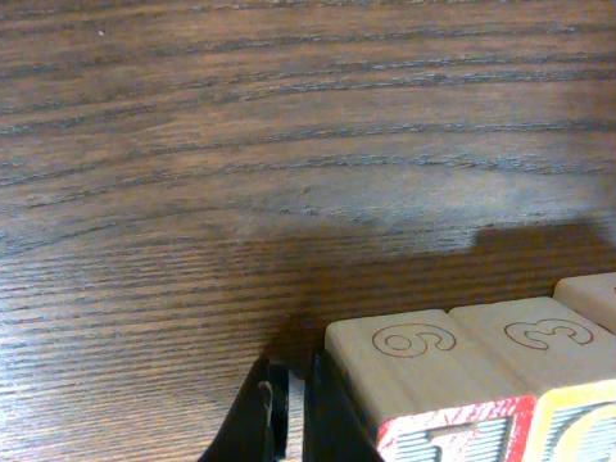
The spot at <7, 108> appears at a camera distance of 67 millimetres.
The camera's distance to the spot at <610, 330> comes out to 95 millimetres.
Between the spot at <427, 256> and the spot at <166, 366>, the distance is 64 millimetres.
